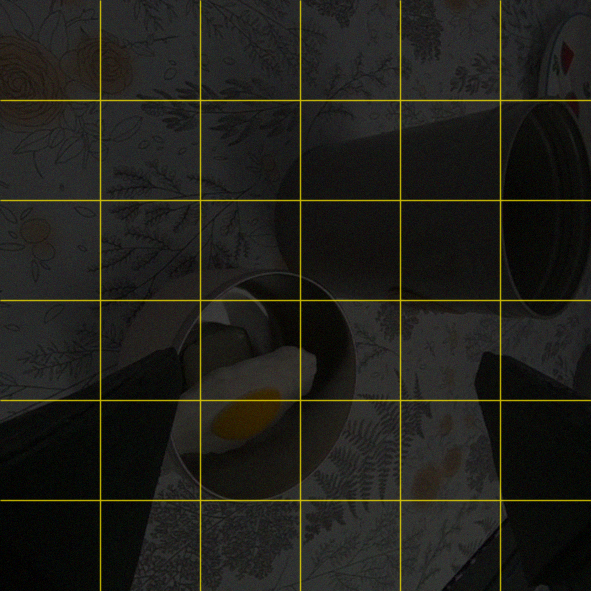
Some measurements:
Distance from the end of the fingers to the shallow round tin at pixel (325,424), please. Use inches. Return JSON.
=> {"result_in": 6.3}
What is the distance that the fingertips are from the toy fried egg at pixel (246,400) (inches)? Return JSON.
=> {"result_in": 5.1}
